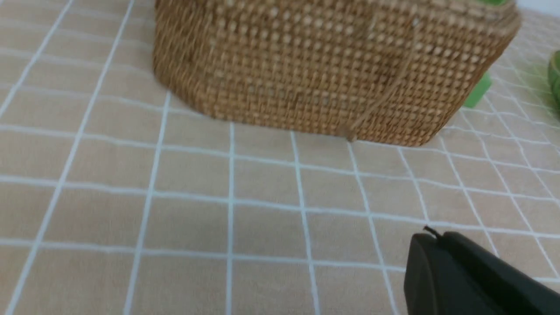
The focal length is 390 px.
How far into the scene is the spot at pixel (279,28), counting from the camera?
23.6 centimeters.
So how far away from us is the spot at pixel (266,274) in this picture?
21.6 centimeters.
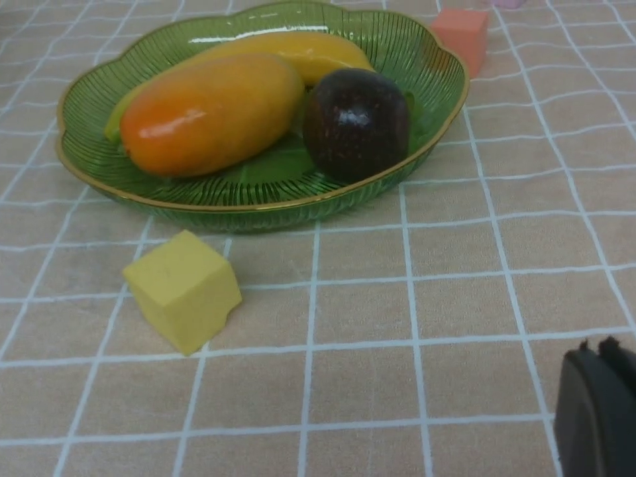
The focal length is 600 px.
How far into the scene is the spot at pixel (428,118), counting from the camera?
37.0 centimeters.
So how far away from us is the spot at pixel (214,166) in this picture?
35.1 centimeters.
